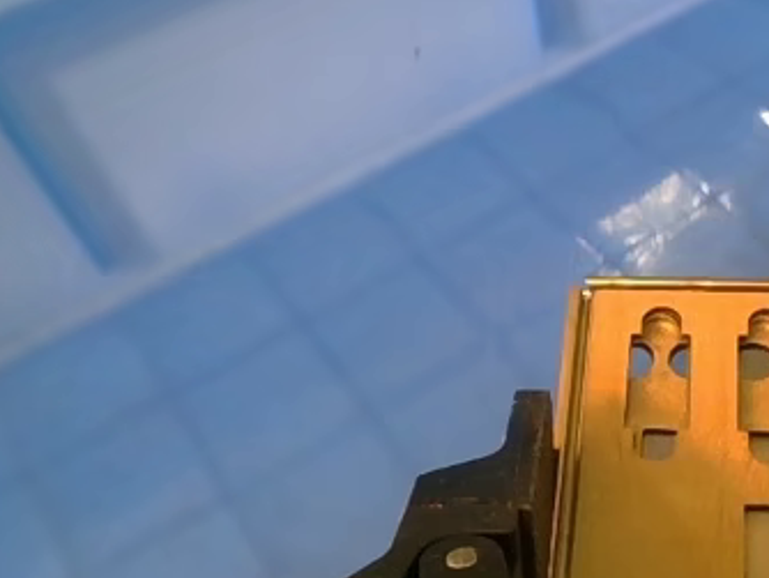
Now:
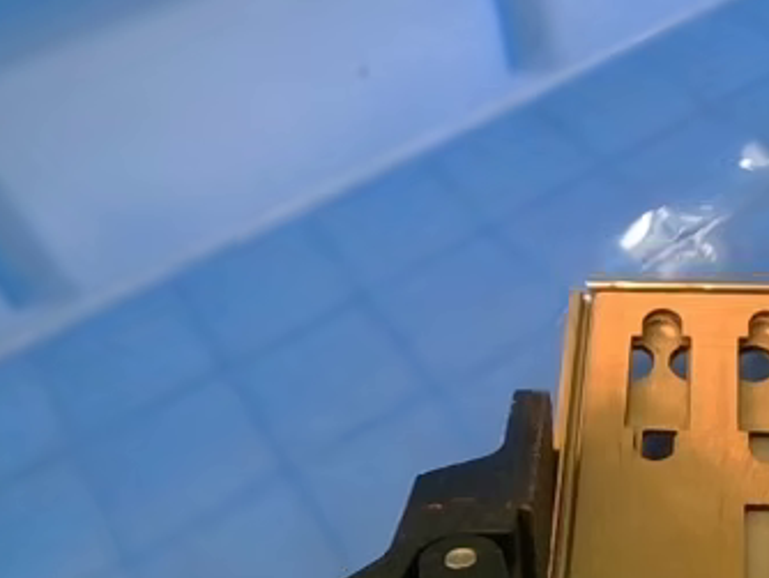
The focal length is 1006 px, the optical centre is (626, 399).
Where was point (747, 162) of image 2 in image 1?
[759, 130]
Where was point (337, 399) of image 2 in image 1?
[402, 350]
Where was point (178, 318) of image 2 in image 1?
[248, 280]
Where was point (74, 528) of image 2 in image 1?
[172, 468]
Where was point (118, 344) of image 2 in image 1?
[194, 304]
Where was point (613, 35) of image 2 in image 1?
[634, 15]
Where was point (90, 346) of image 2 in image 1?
[169, 307]
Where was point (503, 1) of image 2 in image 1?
out of view
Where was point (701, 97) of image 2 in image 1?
[717, 72]
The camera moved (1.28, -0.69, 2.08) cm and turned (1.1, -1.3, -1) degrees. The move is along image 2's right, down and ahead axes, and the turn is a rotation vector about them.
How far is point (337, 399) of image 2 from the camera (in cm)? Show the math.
Match in image 1: (402, 350)
Lens distortion: small
With the camera's turn undone = (402, 350) rotated by (-1.1, 1.3, 1) degrees = (427, 366)
Disparity in x = 427 - 337 = 90 px
Pixels from centre = 427 - 626 = -199 px
Depth = (focal length * move right - pixels from centre * move ahead) / disparity = (1006 * 1.28 - (-199) * 2.08) / 90 = (1287.68 - (-413.92)) / 90 = 1701.6 / 90 = 18.9 cm
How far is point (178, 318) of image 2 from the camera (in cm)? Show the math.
Match in image 1: (248, 280)
Lens distortion: small
With the camera's turn undone = (248, 280) rotated by (-1.1, 1.3, 1) degrees = (277, 294)
Disparity in x = 277 - 178 = 99 px
Pixels from centre = 277 - 626 = -349 px
Depth = (focal length * move right - pixels from centre * move ahead) / disparity = (1006 * 1.28 - (-349) * 2.08) / 99 = (1287.68 - (-725.92)) / 99 = 2013.6 / 99 = 20.3 cm
